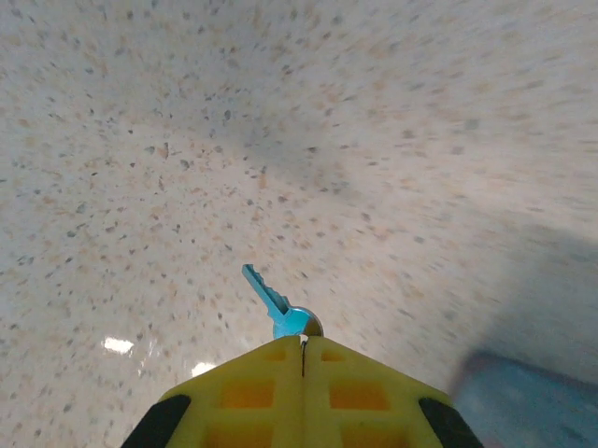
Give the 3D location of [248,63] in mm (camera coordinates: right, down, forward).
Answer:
(-20, -62, 140)

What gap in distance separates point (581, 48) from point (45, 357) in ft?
0.857

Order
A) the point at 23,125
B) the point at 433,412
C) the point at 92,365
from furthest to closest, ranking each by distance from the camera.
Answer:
the point at 92,365
the point at 23,125
the point at 433,412

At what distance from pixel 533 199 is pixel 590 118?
0.129 ft

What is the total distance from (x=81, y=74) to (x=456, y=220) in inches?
6.39

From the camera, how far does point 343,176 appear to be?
15.0 centimetres

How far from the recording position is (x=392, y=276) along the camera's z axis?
16.0 cm

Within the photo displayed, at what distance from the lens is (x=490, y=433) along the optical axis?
0.454 ft

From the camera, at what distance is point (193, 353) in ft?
0.532

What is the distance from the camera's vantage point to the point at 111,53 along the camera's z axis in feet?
0.450

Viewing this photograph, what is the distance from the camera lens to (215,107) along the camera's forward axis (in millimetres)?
143

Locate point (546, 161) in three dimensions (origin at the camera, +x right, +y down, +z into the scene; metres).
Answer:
(0.105, -0.026, 0.153)

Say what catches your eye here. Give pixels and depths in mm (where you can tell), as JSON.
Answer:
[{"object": "key", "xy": [273, 302]}, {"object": "tin", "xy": [533, 401], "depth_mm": 137}]

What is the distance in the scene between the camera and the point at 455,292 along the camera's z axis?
163 millimetres

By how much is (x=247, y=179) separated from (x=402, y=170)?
0.211 feet

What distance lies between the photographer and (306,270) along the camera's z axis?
0.157 m

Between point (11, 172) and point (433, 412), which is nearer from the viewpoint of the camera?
point (433, 412)

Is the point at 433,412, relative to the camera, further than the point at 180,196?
No
